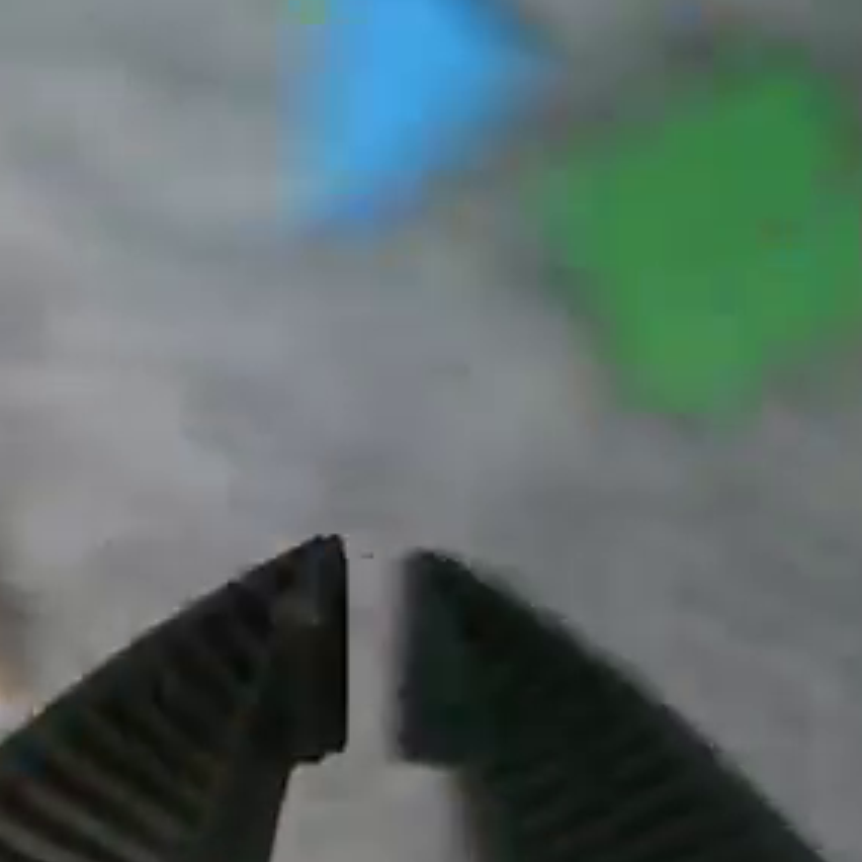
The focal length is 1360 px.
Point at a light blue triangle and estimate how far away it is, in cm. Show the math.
Location: (426, 68)
Edges: (317, 46), (538, 66)
Span in the image = sqrt((538 - 317)^2 + (66 - 46)^2) = 222 px
Actual span: about 2.8 cm
Depth = focal length * actual span / span in the image = 1360 * 2.8 / 222 = 17.2 cm
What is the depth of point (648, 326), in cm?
18.2
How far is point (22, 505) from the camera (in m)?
0.19
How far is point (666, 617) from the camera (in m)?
0.19
